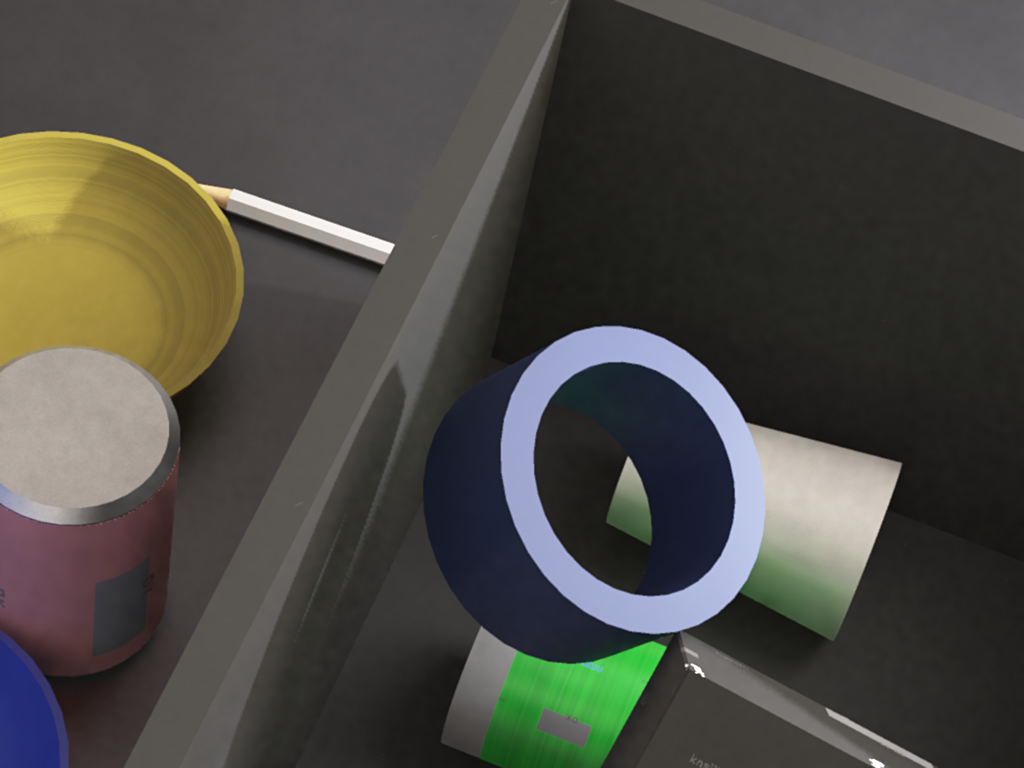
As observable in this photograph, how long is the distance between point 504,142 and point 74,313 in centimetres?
25.3

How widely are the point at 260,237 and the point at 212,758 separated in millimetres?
378

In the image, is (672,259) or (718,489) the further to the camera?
(672,259)

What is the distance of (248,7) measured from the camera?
4.275 feet

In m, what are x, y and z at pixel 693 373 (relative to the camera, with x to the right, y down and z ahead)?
(0.058, -0.003, 0.978)

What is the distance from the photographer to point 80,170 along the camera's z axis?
1.210 metres

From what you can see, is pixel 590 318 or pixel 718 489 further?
pixel 590 318

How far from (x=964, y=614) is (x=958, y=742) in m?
0.057

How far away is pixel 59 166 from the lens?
1.208 meters

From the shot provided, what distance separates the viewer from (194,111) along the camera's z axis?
1266 millimetres

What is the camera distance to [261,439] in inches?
46.27

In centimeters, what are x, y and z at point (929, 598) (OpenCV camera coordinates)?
(16.1, 8.3, 117.1)

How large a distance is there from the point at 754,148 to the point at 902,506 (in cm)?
19.2

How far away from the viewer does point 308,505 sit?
0.898 meters

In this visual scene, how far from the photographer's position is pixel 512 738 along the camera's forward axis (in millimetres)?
1064

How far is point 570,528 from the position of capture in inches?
45.96
